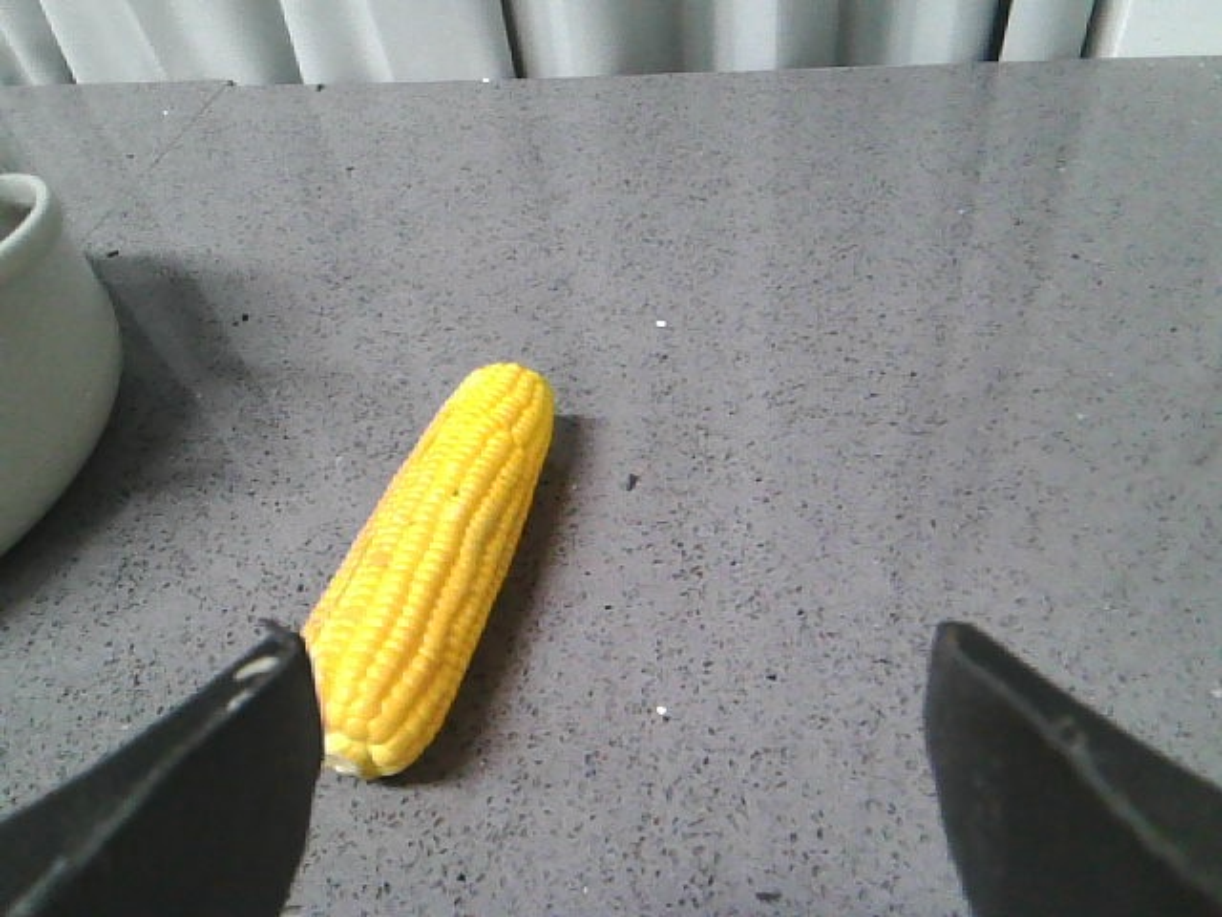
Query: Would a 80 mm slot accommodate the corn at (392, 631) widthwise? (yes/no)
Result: Yes.
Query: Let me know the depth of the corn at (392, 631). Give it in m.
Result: 0.270 m.
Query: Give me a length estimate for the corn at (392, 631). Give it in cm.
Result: 15.2 cm.
